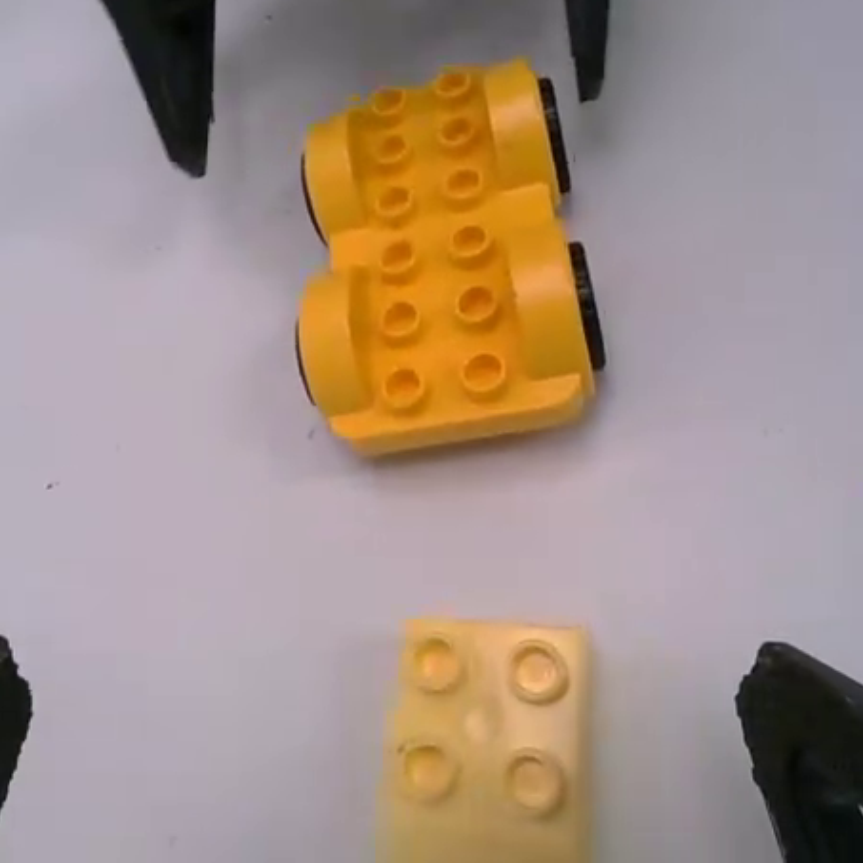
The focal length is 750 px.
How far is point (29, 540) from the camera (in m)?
0.192
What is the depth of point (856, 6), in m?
0.178
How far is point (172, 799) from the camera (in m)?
0.151
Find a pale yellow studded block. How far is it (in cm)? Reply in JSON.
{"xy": [484, 770], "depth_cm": 11.5}
